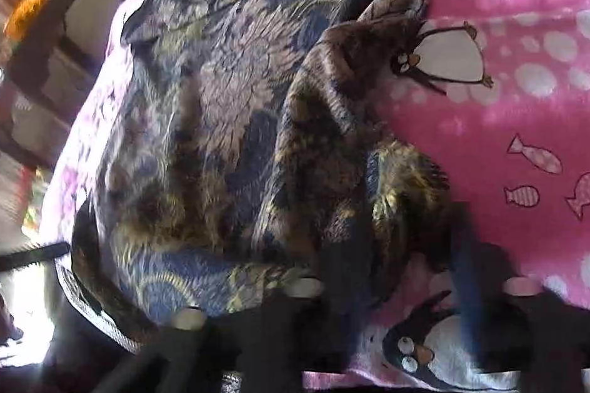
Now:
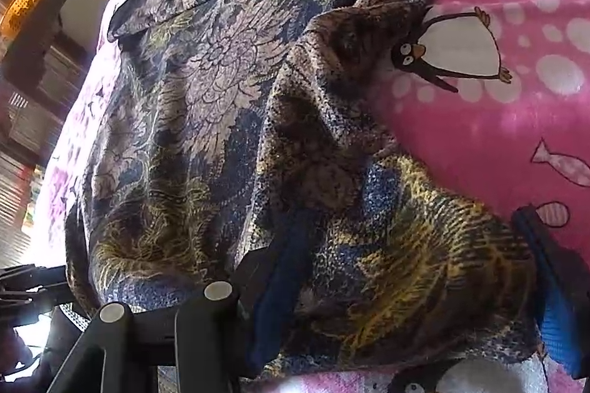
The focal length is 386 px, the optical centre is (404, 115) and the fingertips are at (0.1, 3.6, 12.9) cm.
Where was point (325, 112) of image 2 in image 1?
[335, 110]
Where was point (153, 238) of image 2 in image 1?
[171, 225]
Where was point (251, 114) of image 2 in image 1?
[264, 114]
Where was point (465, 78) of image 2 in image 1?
[453, 83]
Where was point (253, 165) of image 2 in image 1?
[268, 157]
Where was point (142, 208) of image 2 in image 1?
[159, 199]
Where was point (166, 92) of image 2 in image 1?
[181, 94]
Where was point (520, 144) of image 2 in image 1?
[498, 137]
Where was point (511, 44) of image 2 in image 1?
[494, 54]
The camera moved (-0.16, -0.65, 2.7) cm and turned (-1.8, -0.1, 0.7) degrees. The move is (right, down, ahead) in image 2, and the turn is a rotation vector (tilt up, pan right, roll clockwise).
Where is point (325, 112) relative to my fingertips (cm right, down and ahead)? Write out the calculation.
Match in image 1: (335, 110)
Lens distortion: too large to triangulate
Depth ≈ 13.4 cm
Right of the camera = (x − centre x) × depth / focal length = (325 − 404) × 13.4 / 386 = -2.7 cm
Down from the camera = (y − centre y) × depth / focal length = (112 − 115) × 13.4 / 386 = -0.1 cm
Offset = (right, down, depth) − fingertips = (-2.7, -0.1, 13.4) − (0.1, 3.6, 12.9) = (-2.8, -3.7, 0.5) cm
Is that point where the fingertips would close? no
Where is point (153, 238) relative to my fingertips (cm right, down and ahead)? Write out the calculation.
Match in image 1: (171, 225)
Lens distortion: too large to triangulate
Depth ≈ 18.3 cm
Right of the camera ≈ -14.7 cm
Down from the camera ≈ 7.2 cm
Offset = (right, down, depth) − fingertips = (-14.7, 7.2, 18.3) − (0.1, 3.6, 12.9) = (-14.8, 3.6, 5.4) cm
Is that point where the fingertips would close? no
